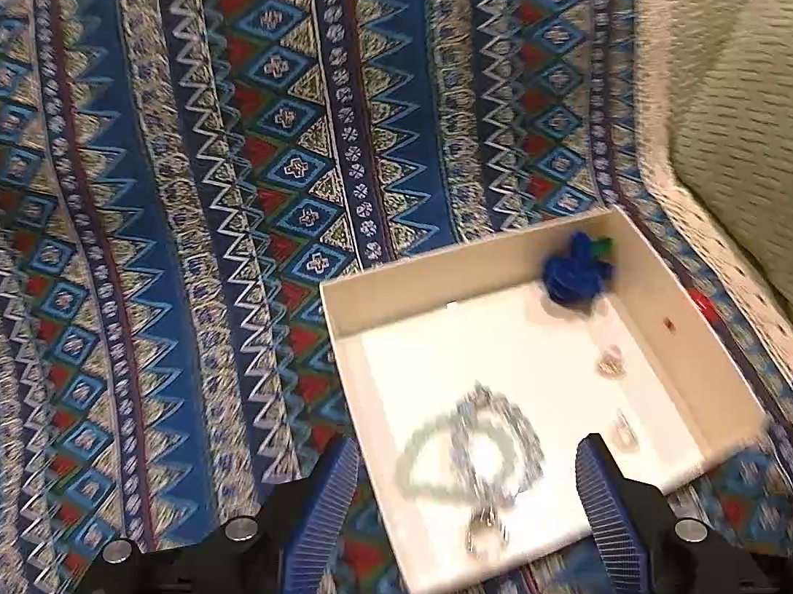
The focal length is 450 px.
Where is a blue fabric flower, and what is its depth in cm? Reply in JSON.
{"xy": [576, 277], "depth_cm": 28.4}
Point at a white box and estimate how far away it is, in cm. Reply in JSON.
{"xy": [418, 330], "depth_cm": 29.3}
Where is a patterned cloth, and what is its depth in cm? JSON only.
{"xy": [256, 80], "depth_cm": 23.8}
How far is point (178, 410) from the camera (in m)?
0.253
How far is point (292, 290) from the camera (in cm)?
30.3
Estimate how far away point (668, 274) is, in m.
0.251
